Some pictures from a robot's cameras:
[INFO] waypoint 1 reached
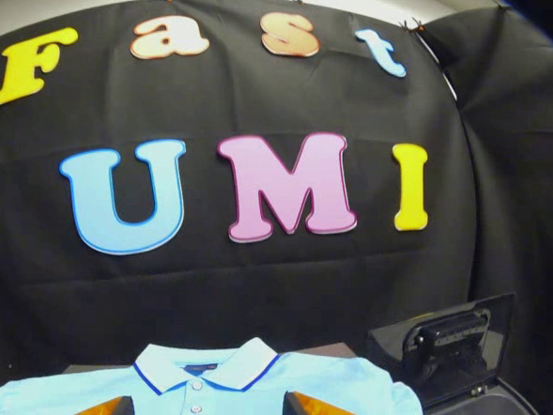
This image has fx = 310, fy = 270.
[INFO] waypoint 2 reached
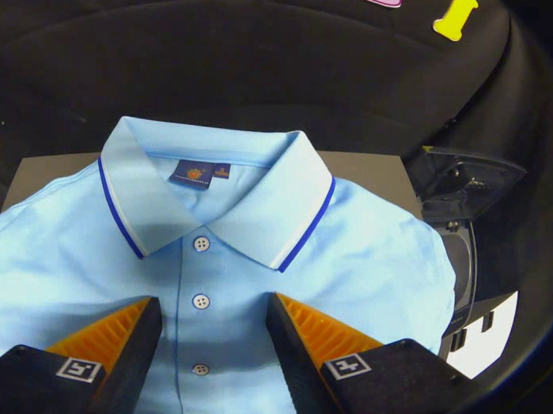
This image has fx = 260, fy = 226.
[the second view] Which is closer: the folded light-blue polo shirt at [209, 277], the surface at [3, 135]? Between the folded light-blue polo shirt at [209, 277] and the surface at [3, 135], the one closer to the camera is the folded light-blue polo shirt at [209, 277].
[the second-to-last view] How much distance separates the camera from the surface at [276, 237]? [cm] The surface at [276, 237] sits 78.8 cm from the camera.
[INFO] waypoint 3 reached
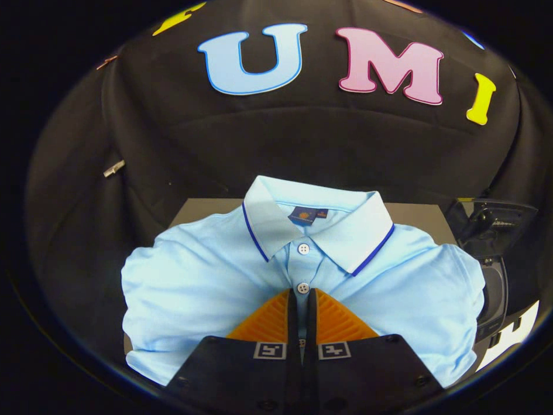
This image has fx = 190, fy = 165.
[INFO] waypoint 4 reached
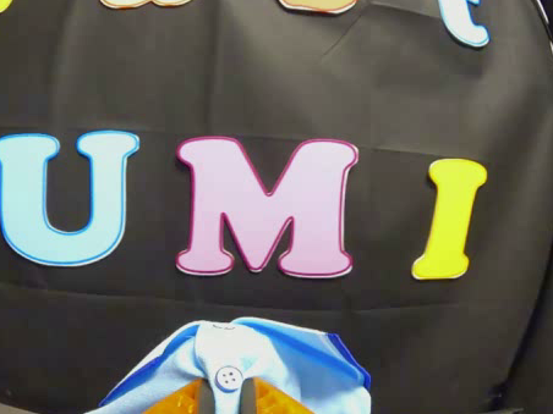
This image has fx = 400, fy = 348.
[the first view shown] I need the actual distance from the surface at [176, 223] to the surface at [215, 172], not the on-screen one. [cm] The direct distance between the surface at [176, 223] and the surface at [215, 172] works out to 17.6 cm.
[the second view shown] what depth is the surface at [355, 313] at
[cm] The surface at [355, 313] appears at a camera distance of 15.0 cm.
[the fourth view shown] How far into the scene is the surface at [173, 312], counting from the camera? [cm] The surface at [173, 312] sits 77.3 cm from the camera.
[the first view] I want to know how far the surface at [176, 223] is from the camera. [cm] The depth of the surface at [176, 223] is 72.3 cm.
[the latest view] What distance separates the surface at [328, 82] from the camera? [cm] The distance between the lens and the surface at [328, 82] is 79.1 cm.
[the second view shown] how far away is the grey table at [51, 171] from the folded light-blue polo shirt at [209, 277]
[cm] The direct distance between the folded light-blue polo shirt at [209, 277] and the grey table at [51, 171] works out to 18.9 cm.
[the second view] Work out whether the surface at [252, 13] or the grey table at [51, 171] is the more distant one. Depth comparison of the surface at [252, 13] and the grey table at [51, 171]: the farther is the surface at [252, 13].
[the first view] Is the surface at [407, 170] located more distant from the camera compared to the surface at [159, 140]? Yes.
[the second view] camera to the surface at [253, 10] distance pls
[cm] The camera sees the surface at [253, 10] at a depth of 37.2 cm.
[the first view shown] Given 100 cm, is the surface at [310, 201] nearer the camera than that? Yes.
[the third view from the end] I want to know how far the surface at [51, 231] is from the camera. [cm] In camera coordinates, the surface at [51, 231] has a depth of 13.1 cm.
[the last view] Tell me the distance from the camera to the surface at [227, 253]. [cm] The camera is separated from the surface at [227, 253] by 78.3 cm.
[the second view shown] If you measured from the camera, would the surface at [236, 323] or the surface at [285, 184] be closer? Of the surface at [236, 323] and the surface at [285, 184], the one in front from the camera's view is the surface at [236, 323].
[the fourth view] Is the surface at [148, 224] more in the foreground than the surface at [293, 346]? No.
